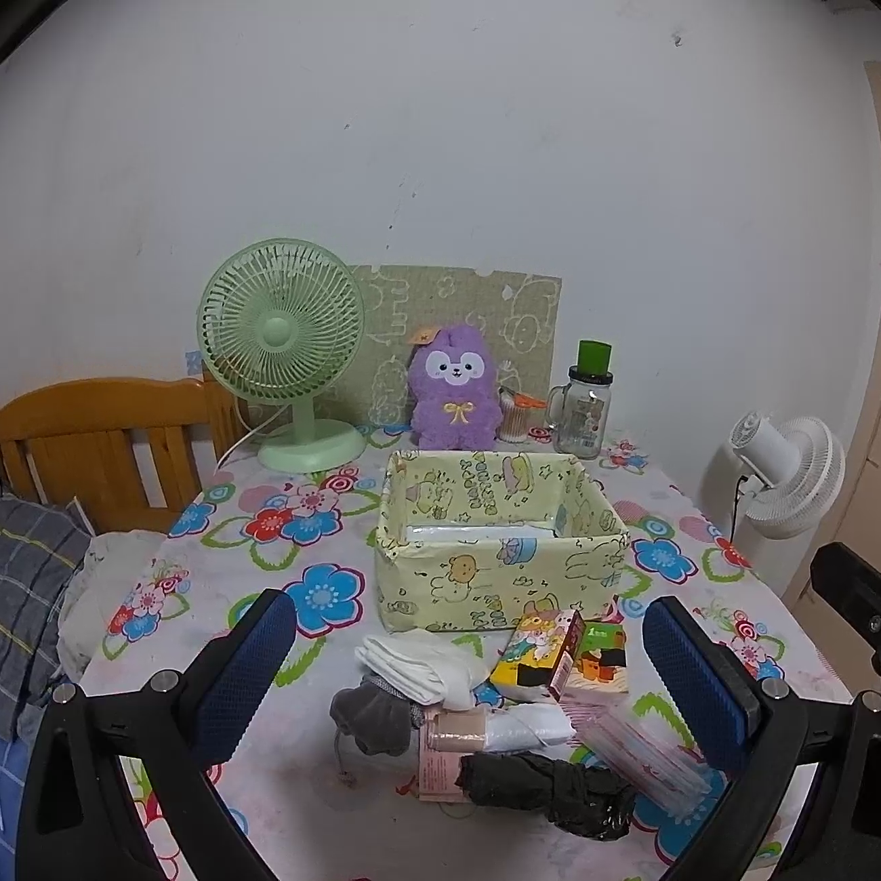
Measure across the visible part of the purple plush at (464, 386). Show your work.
Real size ≈ 13.0 cm
Edge pixels: (412, 390), (495, 385)
Size in pixels = √((495 − 412)² + (390 − 385)²) = 83 px
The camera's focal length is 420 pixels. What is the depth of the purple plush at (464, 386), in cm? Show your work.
Depth = focal length × real size ÷ size in pixels = 420 × 13.0 ÷ 83 = 65.8 cm
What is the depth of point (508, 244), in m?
0.629
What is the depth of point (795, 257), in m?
0.661
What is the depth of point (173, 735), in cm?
4.8
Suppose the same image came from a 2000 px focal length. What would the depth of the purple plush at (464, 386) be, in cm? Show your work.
Depth = focal length × real size ÷ size in pixels = 2000 × 13.0 ÷ 83 = 313.3 cm
